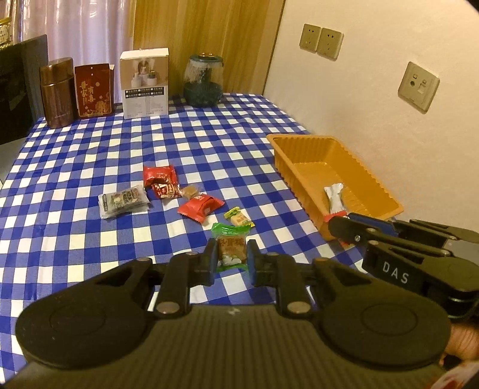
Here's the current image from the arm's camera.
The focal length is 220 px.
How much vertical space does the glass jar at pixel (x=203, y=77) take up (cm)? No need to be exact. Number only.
16
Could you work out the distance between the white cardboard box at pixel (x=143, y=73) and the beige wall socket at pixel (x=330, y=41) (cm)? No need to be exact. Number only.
53
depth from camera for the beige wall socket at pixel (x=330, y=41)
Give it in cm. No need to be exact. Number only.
49
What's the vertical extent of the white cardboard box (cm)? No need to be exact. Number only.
18
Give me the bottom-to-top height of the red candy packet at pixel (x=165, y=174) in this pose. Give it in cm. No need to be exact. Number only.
2
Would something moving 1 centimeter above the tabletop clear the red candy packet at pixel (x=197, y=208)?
no
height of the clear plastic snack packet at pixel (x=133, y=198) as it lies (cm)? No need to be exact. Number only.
2
